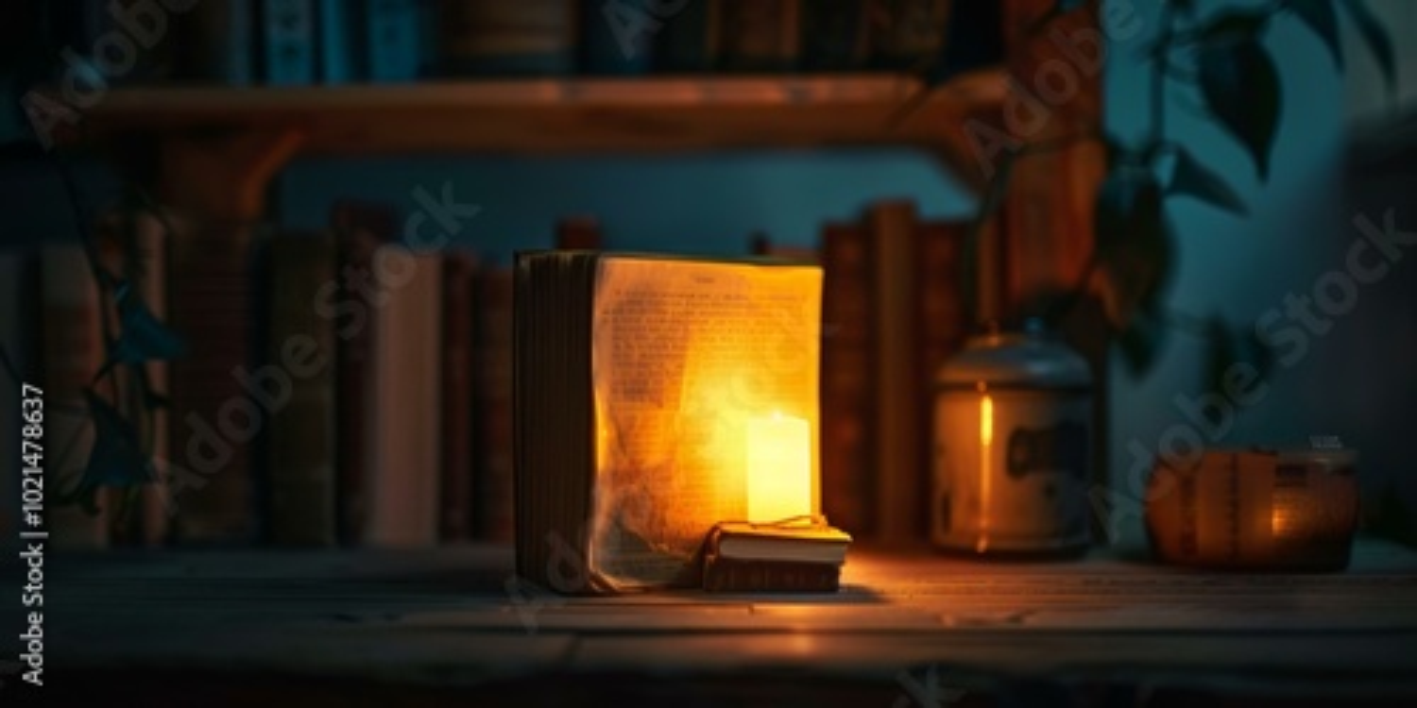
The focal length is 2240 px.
The depth of the canister lid is 1.5 m.
Measured from the camera, the tall hardcover book at [896, 375] is 1.6 m away.
The Euclidean distance from the canister lid at [1015, 361] to the lit candle at [777, 468] measures 0.2 m.
The nearer to the camera, of the surface at [1166, 397] and the lit candle, is the lit candle.
